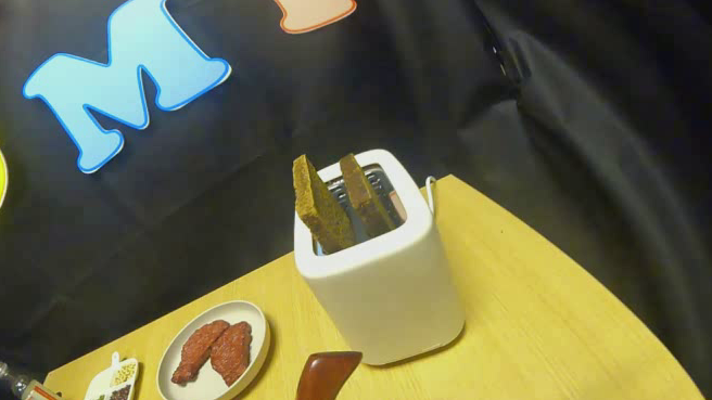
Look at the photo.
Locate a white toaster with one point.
(384, 284)

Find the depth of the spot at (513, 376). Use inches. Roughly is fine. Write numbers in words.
ten inches

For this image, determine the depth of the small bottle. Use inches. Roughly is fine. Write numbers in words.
thirteen inches

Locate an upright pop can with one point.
upright pop can not visible

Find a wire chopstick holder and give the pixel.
no wire chopstick holder in view

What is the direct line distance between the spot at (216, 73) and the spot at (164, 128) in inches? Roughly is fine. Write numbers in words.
six inches

